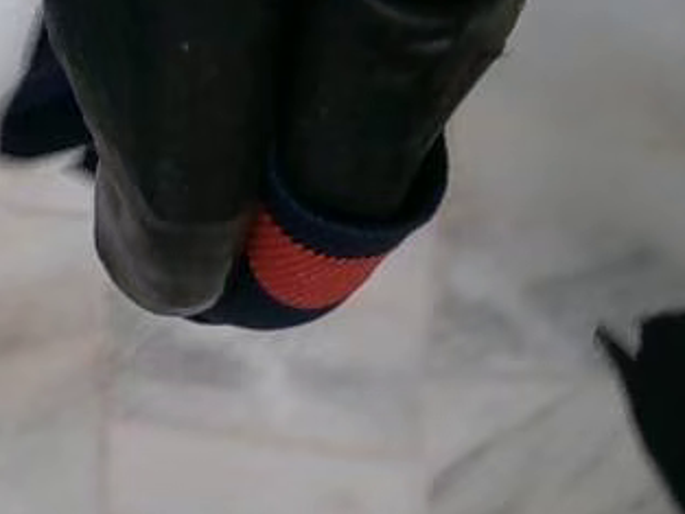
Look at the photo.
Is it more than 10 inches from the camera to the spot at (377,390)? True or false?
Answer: True
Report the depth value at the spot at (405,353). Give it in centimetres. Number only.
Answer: 74.5
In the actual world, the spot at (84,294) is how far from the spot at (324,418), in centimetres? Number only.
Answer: 23.3
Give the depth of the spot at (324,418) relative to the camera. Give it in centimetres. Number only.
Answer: 75.7
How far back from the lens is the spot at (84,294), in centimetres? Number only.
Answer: 68.9
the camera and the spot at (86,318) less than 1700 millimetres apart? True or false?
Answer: True
